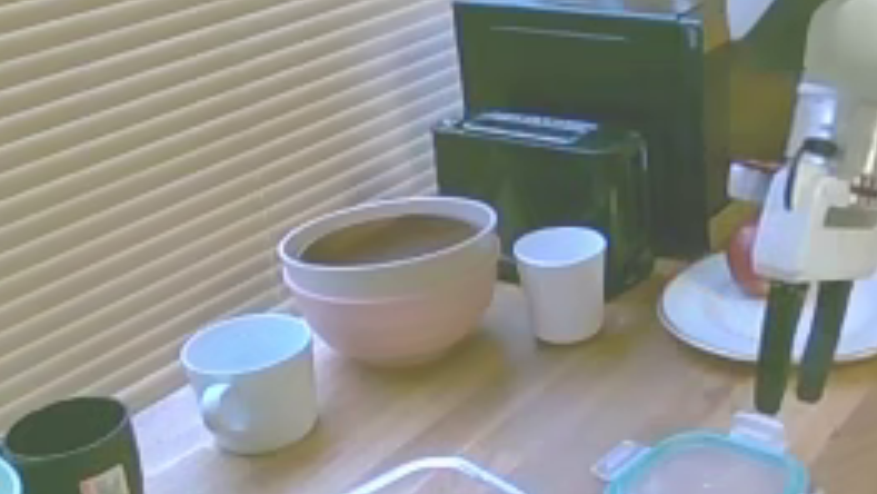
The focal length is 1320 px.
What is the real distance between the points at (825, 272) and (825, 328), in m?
0.092
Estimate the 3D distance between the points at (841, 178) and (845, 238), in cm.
5.3
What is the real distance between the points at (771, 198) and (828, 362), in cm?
18.2
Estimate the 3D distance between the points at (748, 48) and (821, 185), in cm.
11.5
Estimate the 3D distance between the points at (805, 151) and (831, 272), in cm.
10.5
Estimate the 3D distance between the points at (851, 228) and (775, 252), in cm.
10.5
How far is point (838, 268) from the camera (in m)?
0.944
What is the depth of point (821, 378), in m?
1.008
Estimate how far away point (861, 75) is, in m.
0.812
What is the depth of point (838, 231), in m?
0.926
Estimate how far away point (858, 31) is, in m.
0.793
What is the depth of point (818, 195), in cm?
87.1
